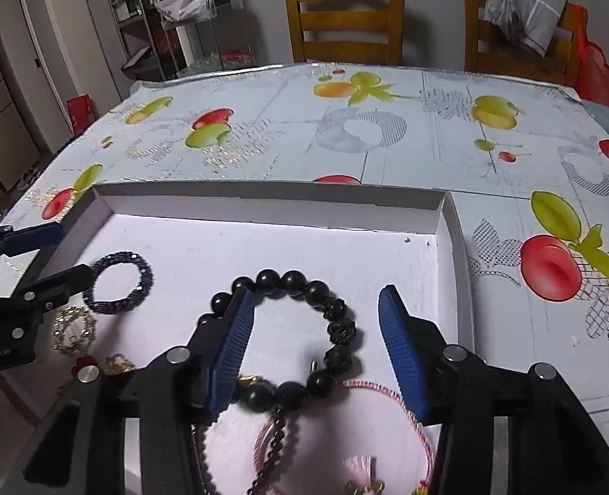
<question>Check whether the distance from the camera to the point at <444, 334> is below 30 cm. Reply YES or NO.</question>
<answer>YES</answer>
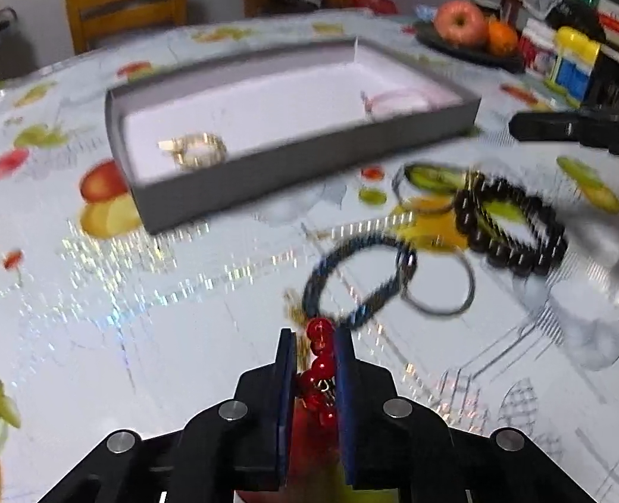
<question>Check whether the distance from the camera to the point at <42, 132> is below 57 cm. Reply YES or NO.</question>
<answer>YES</answer>
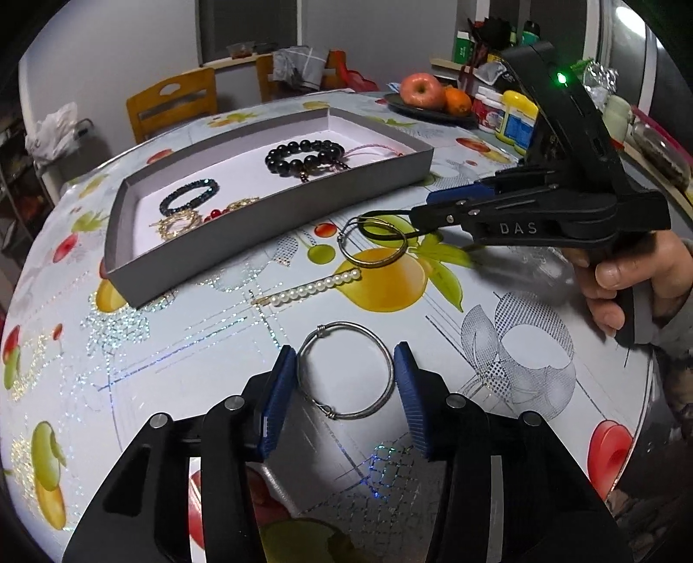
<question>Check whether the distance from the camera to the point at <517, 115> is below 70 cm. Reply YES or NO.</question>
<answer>YES</answer>
